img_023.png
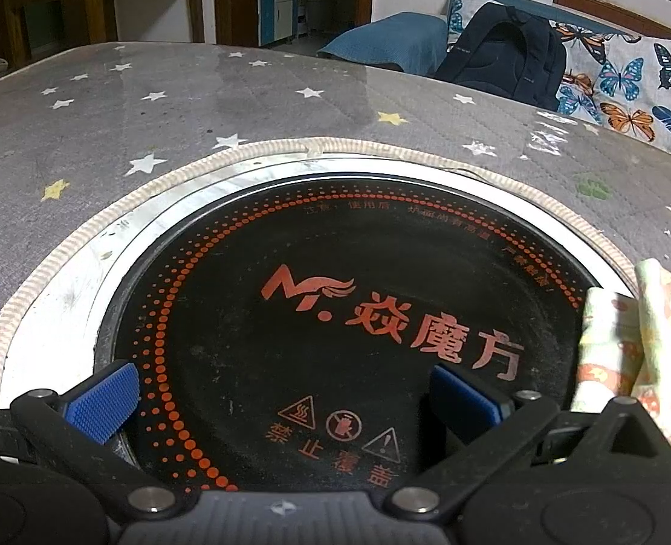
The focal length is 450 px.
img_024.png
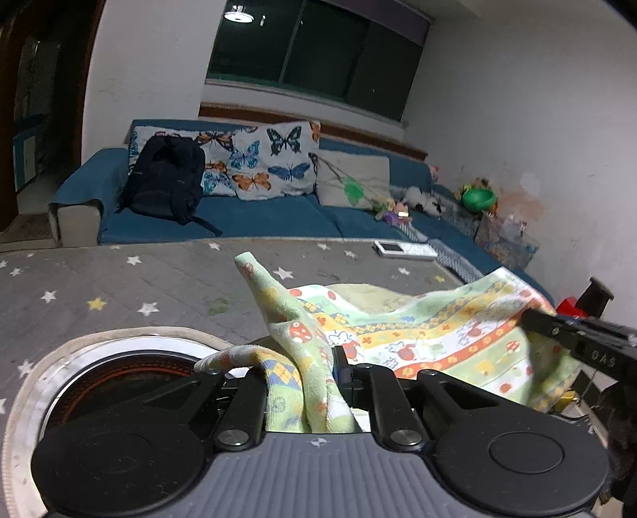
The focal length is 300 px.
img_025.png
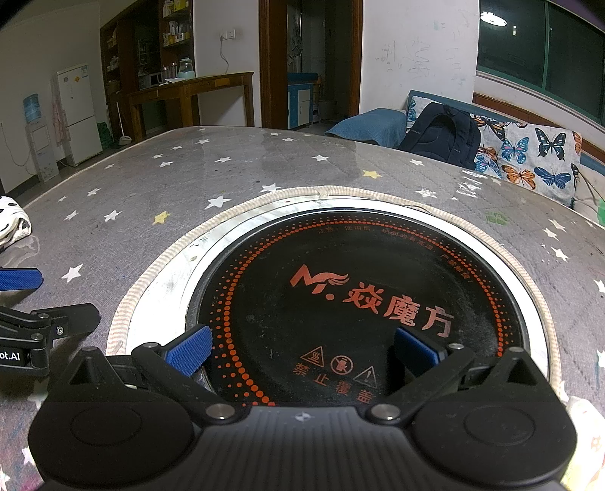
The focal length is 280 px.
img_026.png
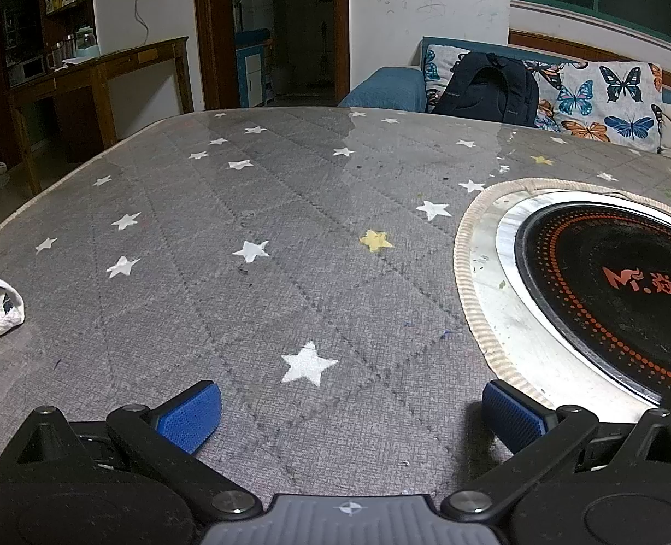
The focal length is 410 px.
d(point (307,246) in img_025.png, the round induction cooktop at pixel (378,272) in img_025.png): 60 mm
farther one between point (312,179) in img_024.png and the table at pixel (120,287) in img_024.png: Point (312,179) in img_024.png
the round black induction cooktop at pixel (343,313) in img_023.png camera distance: 183 mm
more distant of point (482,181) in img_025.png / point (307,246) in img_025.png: Point (482,181) in img_025.png
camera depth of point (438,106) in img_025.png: 1007 mm
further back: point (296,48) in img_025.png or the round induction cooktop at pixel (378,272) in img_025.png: Point (296,48) in img_025.png
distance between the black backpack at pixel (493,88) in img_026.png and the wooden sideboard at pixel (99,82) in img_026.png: 1546 mm
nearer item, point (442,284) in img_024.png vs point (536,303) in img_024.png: Point (536,303) in img_024.png
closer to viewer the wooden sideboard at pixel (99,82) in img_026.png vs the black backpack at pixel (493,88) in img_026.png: The black backpack
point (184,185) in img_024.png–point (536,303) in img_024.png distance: 1222 mm
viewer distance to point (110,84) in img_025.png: 2792 mm
